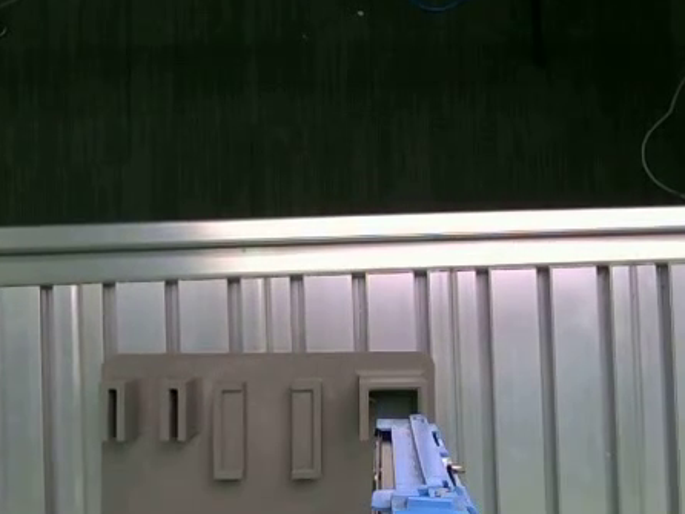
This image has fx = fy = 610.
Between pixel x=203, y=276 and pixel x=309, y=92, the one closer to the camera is pixel x=203, y=276.
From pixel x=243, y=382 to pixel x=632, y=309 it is 0.254 m.
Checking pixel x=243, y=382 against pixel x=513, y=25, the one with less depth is pixel x=243, y=382.
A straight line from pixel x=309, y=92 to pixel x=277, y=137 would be 0.111 m long.
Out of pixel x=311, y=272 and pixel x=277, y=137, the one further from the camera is pixel x=277, y=137.
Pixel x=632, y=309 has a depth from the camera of 0.383 m.
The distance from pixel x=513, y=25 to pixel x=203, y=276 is 1.084 m.
